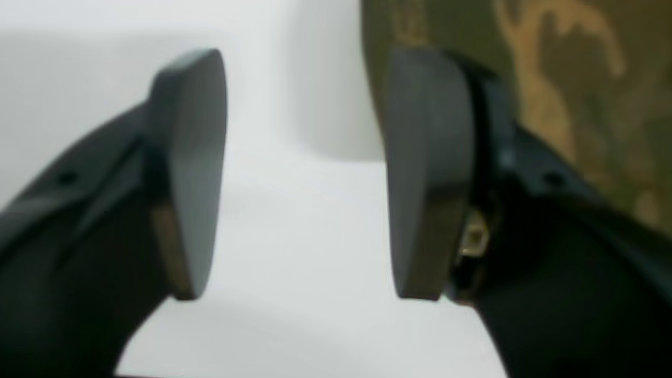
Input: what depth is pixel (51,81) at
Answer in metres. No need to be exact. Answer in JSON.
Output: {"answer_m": 0.21}
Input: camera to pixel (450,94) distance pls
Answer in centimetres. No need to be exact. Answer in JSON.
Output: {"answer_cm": 9}
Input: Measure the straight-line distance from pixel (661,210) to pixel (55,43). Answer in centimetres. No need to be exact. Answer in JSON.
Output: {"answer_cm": 20}
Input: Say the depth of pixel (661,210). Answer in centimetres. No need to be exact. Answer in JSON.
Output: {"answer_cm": 16}
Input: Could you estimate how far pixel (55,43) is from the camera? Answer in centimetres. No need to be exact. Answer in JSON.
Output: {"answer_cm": 20}
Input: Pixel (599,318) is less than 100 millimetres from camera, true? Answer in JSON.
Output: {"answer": true}
